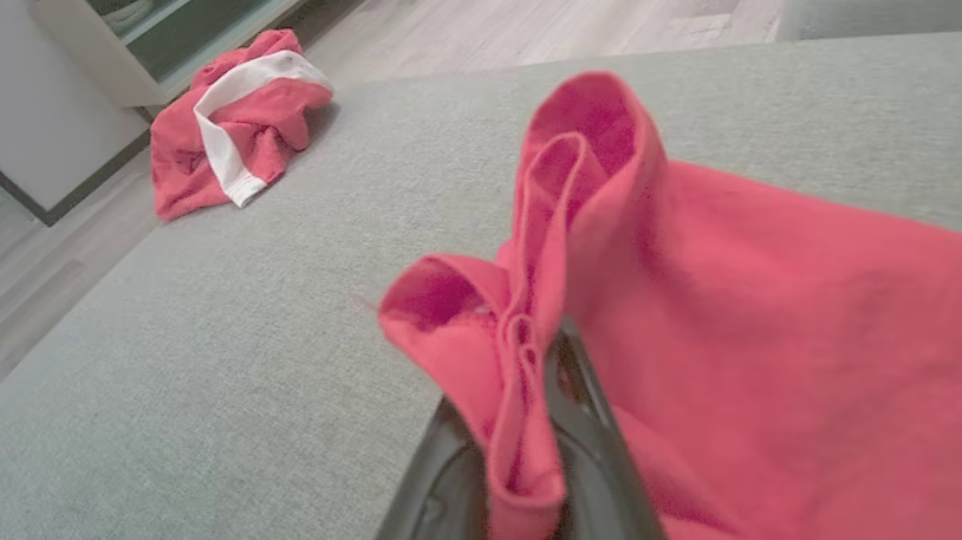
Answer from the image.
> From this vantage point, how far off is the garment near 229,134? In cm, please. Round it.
42 centimetres
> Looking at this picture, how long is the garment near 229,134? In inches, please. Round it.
7 inches
